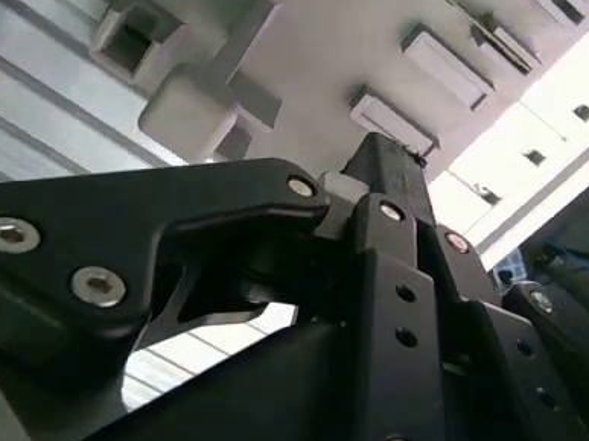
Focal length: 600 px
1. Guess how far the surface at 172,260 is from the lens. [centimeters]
approximately 9.5 centimeters
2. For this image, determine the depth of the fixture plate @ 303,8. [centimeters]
approximately 33.1 centimeters
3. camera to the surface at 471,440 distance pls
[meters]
approximately 0.080 meters
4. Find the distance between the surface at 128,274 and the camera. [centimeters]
approximately 7.8 centimeters
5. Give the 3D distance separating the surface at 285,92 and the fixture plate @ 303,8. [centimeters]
approximately 5.1 centimeters
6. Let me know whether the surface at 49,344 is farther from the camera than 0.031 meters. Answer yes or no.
yes
